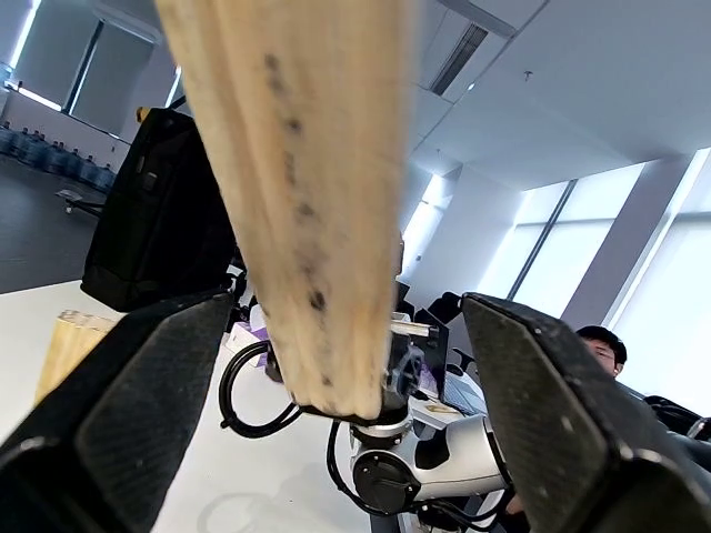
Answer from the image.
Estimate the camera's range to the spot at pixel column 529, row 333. 6.5 centimeters
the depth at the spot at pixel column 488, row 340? 8.2 centimeters
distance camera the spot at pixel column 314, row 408 13.9 centimeters
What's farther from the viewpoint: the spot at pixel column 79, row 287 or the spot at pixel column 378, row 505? the spot at pixel column 79, row 287
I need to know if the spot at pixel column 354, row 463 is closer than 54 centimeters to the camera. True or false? true
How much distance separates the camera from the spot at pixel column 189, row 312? 7.6 centimeters
